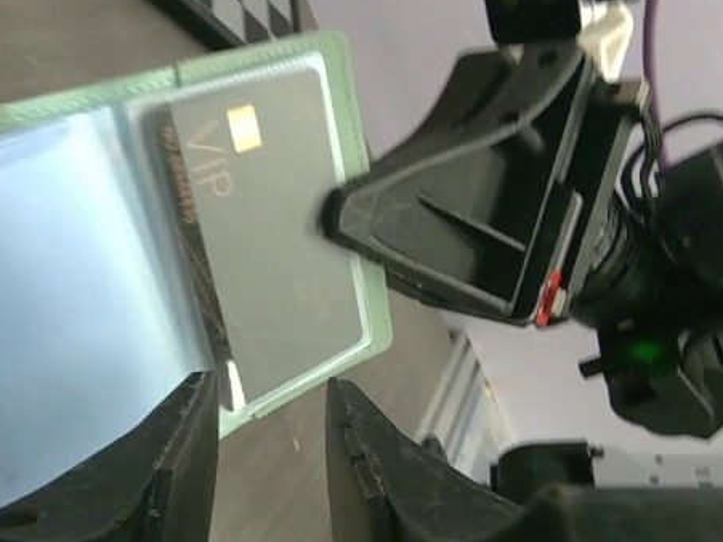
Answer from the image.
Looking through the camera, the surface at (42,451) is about 0.152 m away.
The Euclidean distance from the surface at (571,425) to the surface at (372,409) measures 0.767 m.
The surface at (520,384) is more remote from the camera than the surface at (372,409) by 0.715 m.
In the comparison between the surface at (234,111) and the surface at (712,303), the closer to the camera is the surface at (234,111).
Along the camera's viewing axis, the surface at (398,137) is 0.755 m out.
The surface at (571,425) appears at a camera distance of 0.829 m.
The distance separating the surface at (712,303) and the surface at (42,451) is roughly 0.286 m.
